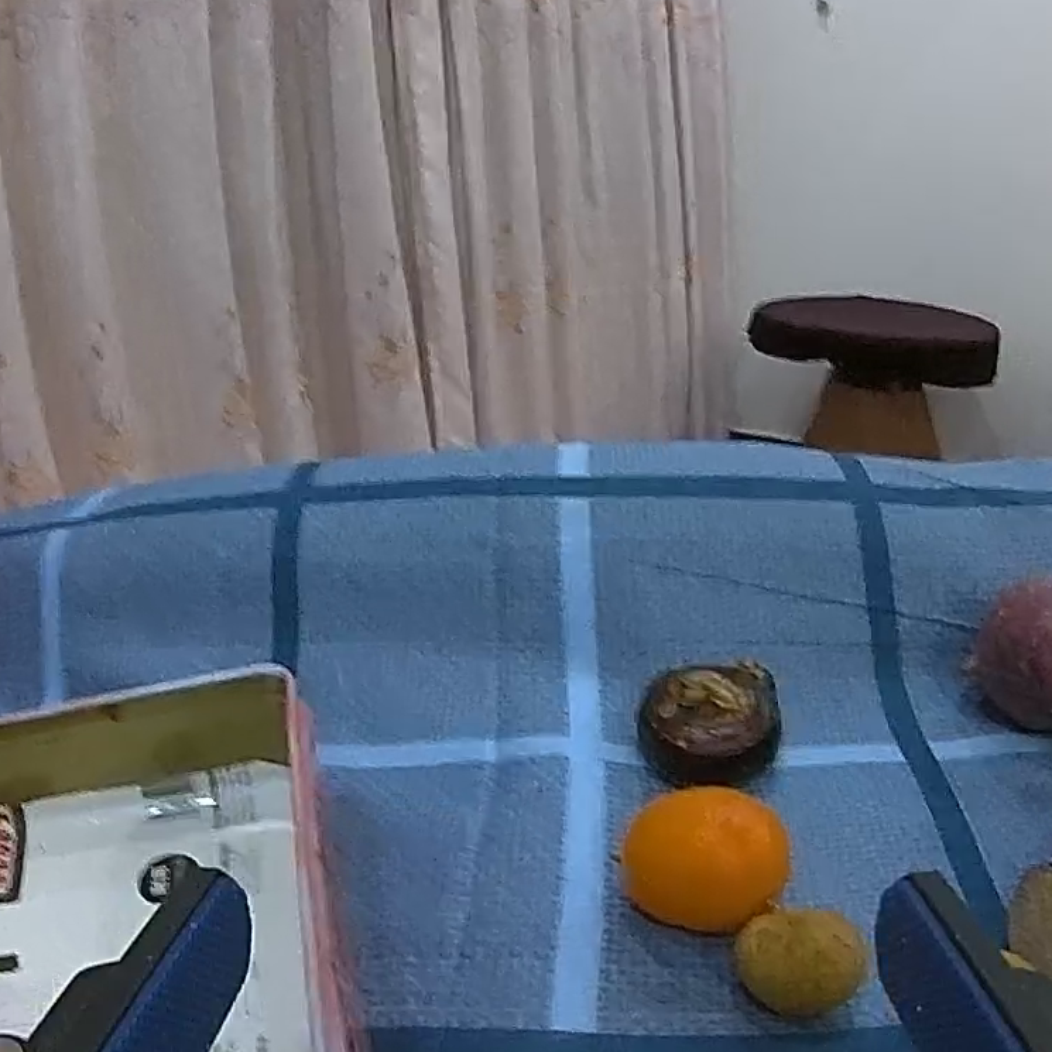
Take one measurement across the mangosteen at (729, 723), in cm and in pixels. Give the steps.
Actual size ≈ 4.2 cm
Edges: (637, 733), (780, 718)
Size in pixels = √((780 - 637)² + (733 - 718)²) = 144 px
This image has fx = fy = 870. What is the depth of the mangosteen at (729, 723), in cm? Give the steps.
Distance from the camera = focal length × actual size / size in pixels = 870 × 4.2 / 144 = 25.4 cm
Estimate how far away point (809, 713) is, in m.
0.273
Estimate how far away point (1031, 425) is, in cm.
217.3
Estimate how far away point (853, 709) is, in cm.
27.4
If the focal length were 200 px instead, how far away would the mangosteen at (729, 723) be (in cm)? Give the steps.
Distance from the camera = focal length × actual size / size in pixels = 200 × 4.2 / 144 = 5.8 cm
